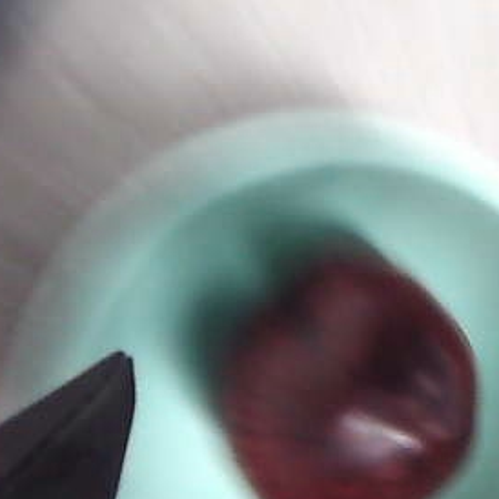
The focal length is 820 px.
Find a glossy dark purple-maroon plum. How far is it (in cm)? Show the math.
Pixel: (350, 370)
Edges: (252, 484), (446, 316)
Size in the image = sqrt((446 - 252)^2 + (484 - 316)^2) = 257 px
Physical size: about 5.5 cm
Distance = focal length * physical size / size in the image = 820 * 5.5 / 257 = 17.5 cm
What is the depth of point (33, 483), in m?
0.092
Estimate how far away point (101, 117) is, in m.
0.221
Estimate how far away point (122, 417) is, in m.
0.117
